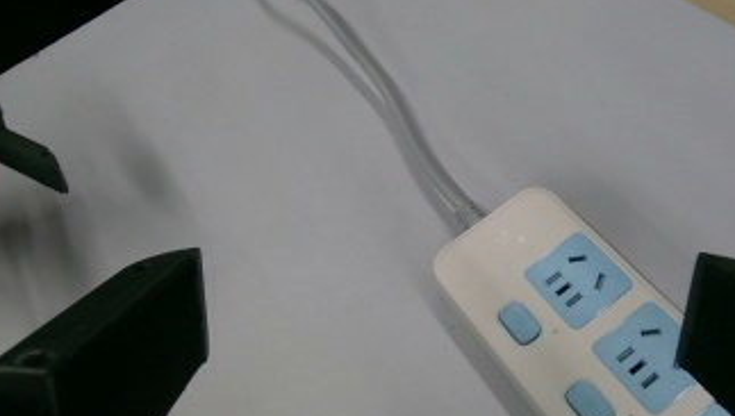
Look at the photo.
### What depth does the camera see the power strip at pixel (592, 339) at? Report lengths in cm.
20 cm.

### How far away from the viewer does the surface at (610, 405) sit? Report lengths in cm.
19 cm.

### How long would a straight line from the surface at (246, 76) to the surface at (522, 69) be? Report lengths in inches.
8 in.

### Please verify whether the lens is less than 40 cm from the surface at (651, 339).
Yes.

